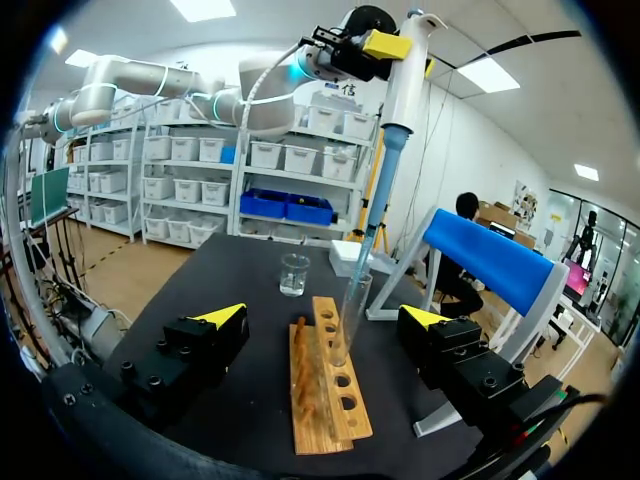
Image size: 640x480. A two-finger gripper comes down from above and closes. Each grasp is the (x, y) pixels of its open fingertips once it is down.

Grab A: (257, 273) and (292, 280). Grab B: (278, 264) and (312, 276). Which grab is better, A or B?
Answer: B

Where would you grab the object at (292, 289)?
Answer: [[276, 268], [312, 274]]

